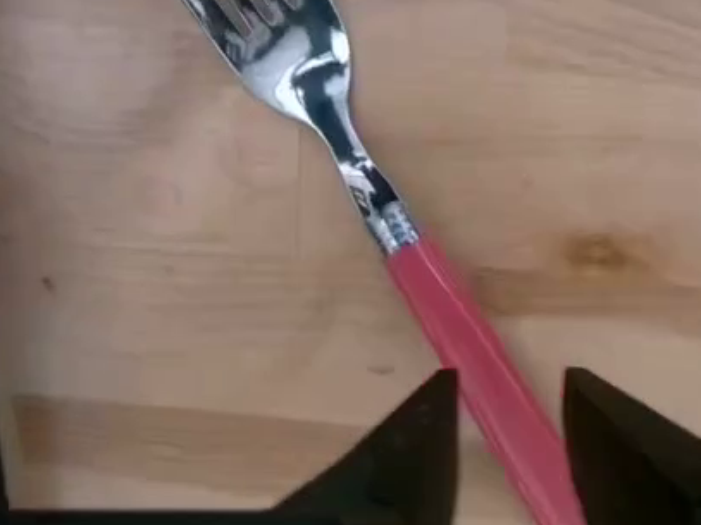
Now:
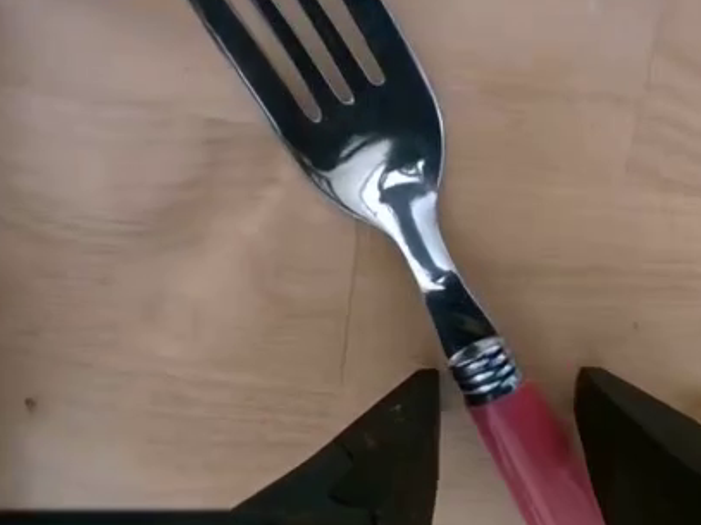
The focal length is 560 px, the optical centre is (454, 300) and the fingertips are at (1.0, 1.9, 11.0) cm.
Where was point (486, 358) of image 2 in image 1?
[393, 218]
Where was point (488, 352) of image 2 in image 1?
[393, 212]
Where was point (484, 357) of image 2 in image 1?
[391, 217]
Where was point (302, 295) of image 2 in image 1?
[259, 175]
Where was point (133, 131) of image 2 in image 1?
[115, 46]
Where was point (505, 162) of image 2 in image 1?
[401, 55]
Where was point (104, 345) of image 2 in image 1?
[106, 228]
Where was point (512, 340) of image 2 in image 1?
[412, 202]
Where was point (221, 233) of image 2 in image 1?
[194, 128]
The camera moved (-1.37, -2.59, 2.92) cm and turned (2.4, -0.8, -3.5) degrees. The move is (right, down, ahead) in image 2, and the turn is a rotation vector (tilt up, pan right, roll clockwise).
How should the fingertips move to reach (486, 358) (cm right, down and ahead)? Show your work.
Match in image 1: (393, 218)
Lens distortion: small
Corrected for the turn = (393, 218) rotated by (-2.4, 0.8, 3.5) degrees = (406, 239)
Shift in y = 239 − 358 = -119 px
Pixels from centre = 239 − 300 = -61 px
Depth = (focal length × move down − pixels from centre × move ahead) / shift = (560 × (-2.59) − (-61) × 2.92) / (-119) = (-1450.4 − (-178.12)) / (-119) = -1272.28 / (-119) = 10.7 cm
Right of the camera = (x − centre x) × depth / focal length = (486 − 454) × 10.7 / 560 = 0.6 cm
Down from the camera = (y − centre y) × depth / focal length = (358 − 300) × 10.7 / 560 = 1.1 cm
Offset = (right, down, depth) − fingertips = (0.6, 1.1, 10.7) − (1.0, 1.9, 11.0) = (-0.4, -0.8, -0.3) cm
Between the fingers? yes
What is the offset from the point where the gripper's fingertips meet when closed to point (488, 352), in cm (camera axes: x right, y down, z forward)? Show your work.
Match in image 1: (393, 212)
Lens distortion: small
Corrected for the turn = (393, 212) rotated by (-2.4, 0.8, 3.5) degrees = (406, 233)
Shift in y = 233 − 352 = -119 px
Pixels from centre = 233 − 300 = -67 px
Depth = (focal length × move down − pixels from centre × move ahead) / shift = (560 × (-2.59) − (-67) × 2.92) / (-119) = (-1450.4 − (-195.64)) / (-119) = -1254.76 / (-119) = 10.5 cm
Right of the camera = (x − centre x) × depth / focal length = (488 − 454) × 10.5 / 560 = 0.6 cm
Down from the camera = (y − centre y) × depth / focal length = (352 − 300) × 10.5 / 560 = 1.0 cm
Offset = (right, down, depth) − fingertips = (0.6, 1.0, 10.5) − (1.0, 1.9, 11.0) = (-0.4, -0.9, -0.5) cm
Between the fingers? maybe
